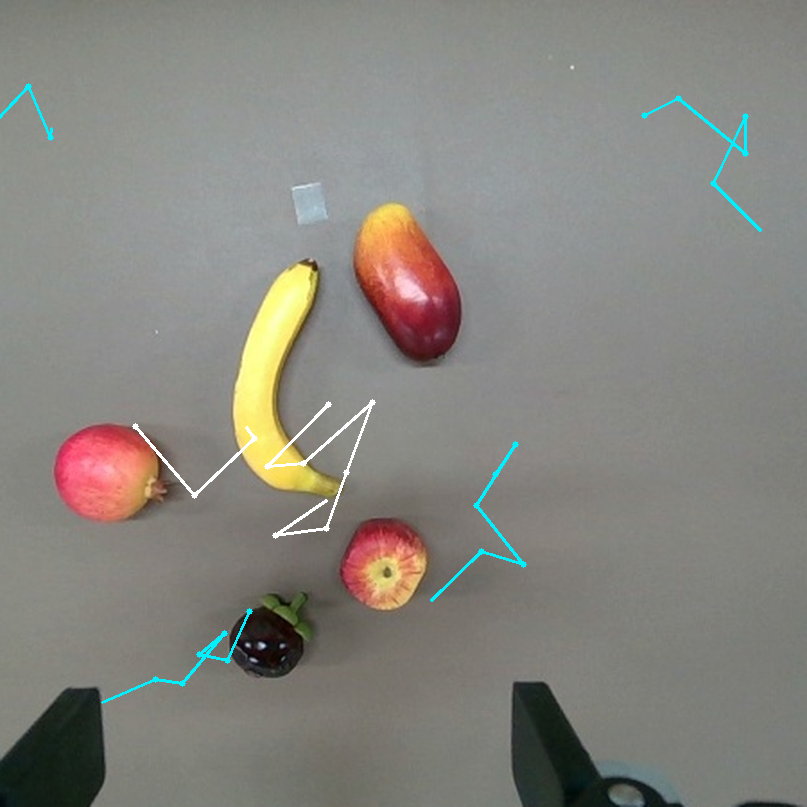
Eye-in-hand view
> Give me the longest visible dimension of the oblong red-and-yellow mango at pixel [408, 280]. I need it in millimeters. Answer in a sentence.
In the real world, the longest dimension of the oblong red-and-yellow mango at pixel [408, 280] is about 116mm.
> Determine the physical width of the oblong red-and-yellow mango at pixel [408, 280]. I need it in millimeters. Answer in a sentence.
The oblong red-and-yellow mango at pixel [408, 280] has a width of 63mm.
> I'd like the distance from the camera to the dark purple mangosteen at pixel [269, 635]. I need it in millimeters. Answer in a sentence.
The dark purple mangosteen at pixel [269, 635] lies at roughly 558mm from the camera.
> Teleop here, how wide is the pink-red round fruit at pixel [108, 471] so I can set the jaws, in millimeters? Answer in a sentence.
The real width of the pink-red round fruit at pixel [108, 471] is roughly 79mm.
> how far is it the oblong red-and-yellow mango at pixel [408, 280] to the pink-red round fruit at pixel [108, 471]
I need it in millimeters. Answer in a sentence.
Between the oblong red-and-yellow mango at pixel [408, 280] and the pink-red round fruit at pixel [108, 471], the distance is 264mm.
